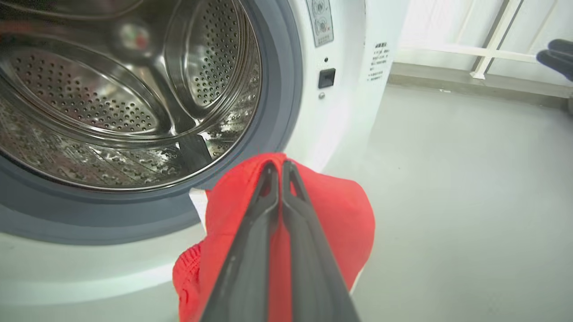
Using depth, how far is the point at x=70, y=270 from the point at x=88, y=248? (Unit: centimeters) A rough figure will do.
=> It comes to 4 cm.
Next, the distance between the point at x=63, y=102 and the point at x=437, y=215. (Unit: centimeters) A rough figure will do.
=> About 104 cm apart.
Order the point at x=63, y=102 and the point at x=451, y=144 by distance to the camera: which is closest?
=> The point at x=63, y=102 is closest.
